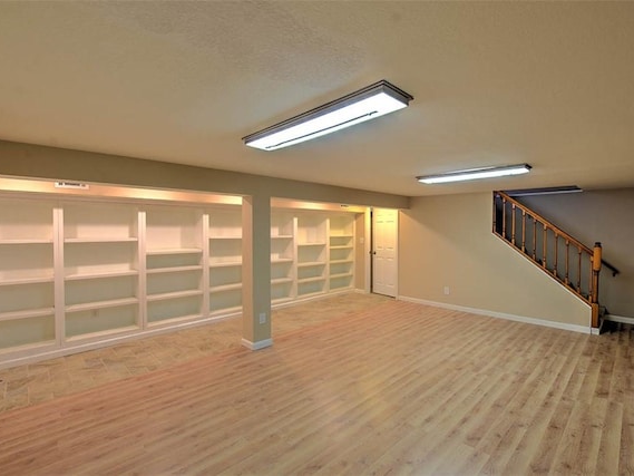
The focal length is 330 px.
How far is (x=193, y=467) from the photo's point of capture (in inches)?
85.5

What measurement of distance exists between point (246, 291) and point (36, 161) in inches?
95.9

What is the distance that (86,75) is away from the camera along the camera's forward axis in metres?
1.49

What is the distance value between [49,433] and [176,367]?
1260mm

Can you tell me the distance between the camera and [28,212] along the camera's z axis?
410cm

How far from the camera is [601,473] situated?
2.01 metres

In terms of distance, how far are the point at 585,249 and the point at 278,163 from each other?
473 centimetres

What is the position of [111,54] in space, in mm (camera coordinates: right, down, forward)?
(-787, -709, 1302)

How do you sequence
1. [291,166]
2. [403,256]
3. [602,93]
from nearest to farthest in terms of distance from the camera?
[602,93] < [291,166] < [403,256]

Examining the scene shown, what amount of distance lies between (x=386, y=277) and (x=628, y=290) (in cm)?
416

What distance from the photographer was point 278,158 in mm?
3180

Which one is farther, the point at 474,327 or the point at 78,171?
the point at 474,327

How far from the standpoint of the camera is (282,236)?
6419mm

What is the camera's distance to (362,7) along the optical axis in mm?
985

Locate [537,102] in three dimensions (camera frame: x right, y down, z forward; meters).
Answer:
(1.16, -0.71, 1.67)

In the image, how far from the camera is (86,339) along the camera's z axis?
4.29 meters

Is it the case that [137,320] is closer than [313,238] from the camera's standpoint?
Yes

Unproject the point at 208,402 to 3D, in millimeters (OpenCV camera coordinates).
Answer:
(-956, 1471, 2969)

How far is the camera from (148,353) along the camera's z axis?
4147 mm

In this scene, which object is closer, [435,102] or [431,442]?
[435,102]

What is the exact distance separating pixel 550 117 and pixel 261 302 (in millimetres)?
3544

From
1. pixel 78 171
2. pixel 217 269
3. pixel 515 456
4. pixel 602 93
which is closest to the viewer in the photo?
pixel 602 93

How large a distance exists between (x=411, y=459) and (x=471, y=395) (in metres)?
1.16
